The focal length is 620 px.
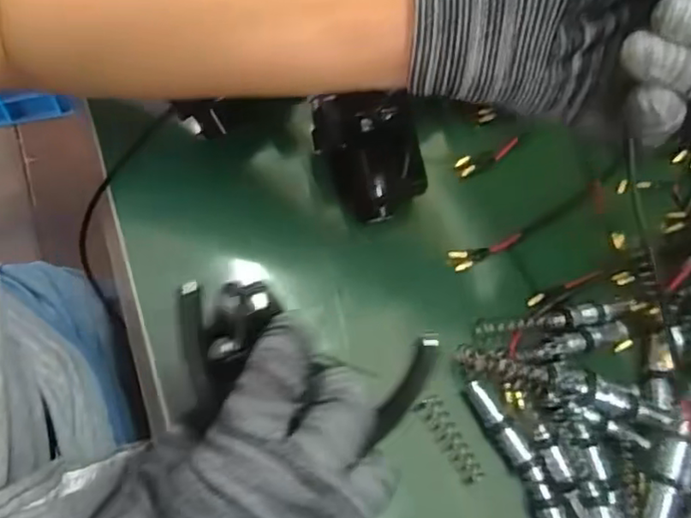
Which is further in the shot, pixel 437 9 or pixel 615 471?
pixel 615 471

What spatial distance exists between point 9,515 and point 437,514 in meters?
0.187

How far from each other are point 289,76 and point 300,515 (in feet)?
0.554

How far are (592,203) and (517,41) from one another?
0.599 ft

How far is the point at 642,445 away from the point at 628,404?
2.0 cm

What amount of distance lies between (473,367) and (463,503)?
62 millimetres

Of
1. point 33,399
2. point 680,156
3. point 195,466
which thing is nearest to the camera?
point 195,466

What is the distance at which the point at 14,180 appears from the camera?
109.9 centimetres

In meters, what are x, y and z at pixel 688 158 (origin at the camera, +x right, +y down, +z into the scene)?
(0.202, -0.063, 0.405)

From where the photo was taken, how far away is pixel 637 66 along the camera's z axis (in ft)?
0.767

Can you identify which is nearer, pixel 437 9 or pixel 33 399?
pixel 437 9

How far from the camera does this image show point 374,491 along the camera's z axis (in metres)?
0.246

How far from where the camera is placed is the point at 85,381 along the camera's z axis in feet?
1.212

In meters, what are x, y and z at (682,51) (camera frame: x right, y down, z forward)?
(0.114, -0.073, 0.227)

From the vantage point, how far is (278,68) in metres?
0.255

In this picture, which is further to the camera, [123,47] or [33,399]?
[33,399]

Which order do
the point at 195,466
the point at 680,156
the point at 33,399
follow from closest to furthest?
1. the point at 195,466
2. the point at 33,399
3. the point at 680,156

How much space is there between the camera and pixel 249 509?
21.9 cm

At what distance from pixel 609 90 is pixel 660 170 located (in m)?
0.168

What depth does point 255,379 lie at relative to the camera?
224mm

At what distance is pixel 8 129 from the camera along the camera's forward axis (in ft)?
3.581

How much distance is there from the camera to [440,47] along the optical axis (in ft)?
0.774

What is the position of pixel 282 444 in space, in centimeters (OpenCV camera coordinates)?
(-2.4, 6.5, 22.6)
